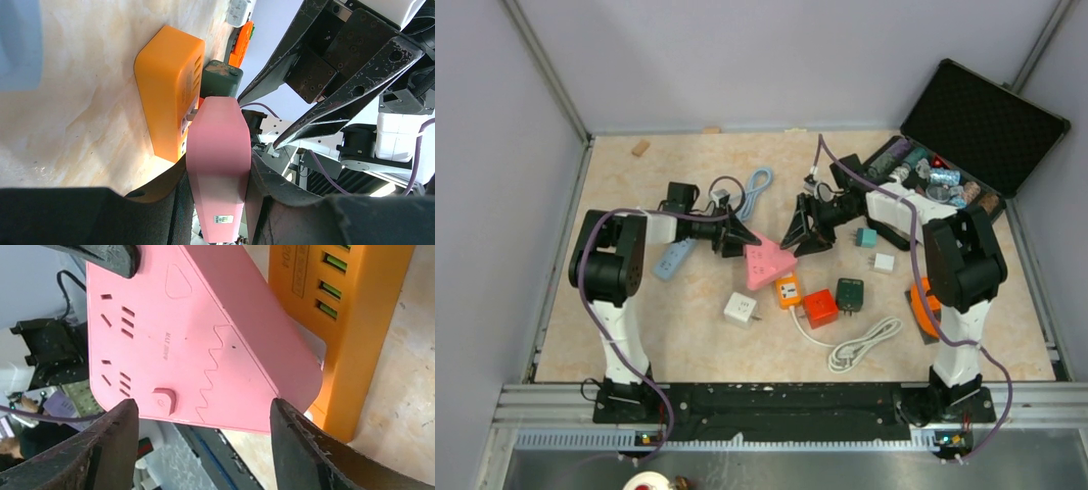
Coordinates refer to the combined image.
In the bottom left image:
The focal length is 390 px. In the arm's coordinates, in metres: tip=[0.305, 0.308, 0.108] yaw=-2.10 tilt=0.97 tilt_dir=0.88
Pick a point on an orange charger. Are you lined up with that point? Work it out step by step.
Orange charger: pixel (344, 268)
Spot straight below the gripper: (242, 386)
Gap right in the picture ≈ 0.004 m
Gap up in the picture ≈ 0.042 m
Picture right, in the arm's axes = (cos(yaw), sin(yaw)) = (cos(-2.10), sin(-2.10)) = (-0.505, -0.863)
Picture up, in the arm's axes = (-sin(yaw), cos(yaw)) = (0.863, -0.505)
Move = gap right × picture right + gap up × picture up = 0.004 × (-0.505, -0.863) + 0.042 × (0.863, -0.505) = (0.034, -0.025) m
New position = tip + move = (0.305, 0.308) + (0.034, -0.025) = (0.339, 0.283) m
Distance to move = √(0.034² + (-0.025)²) = 0.042 m
Lined up (within 0.02 m)? 0.042 ≥ 0.02, so no
